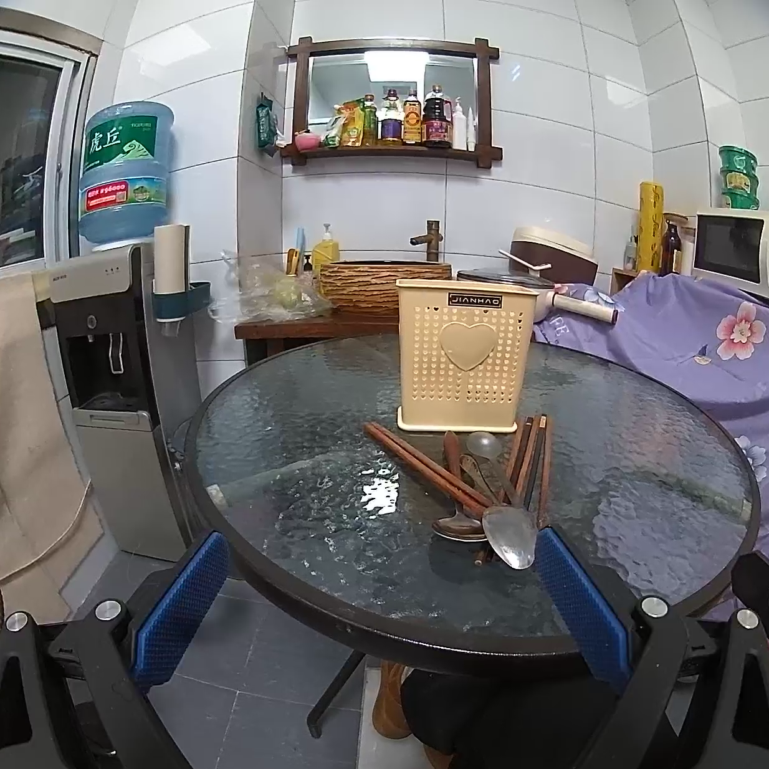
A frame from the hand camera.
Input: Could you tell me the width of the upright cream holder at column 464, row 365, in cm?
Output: approximately 13.0 centimeters
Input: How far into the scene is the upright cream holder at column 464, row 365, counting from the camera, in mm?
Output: approximately 378 millimeters
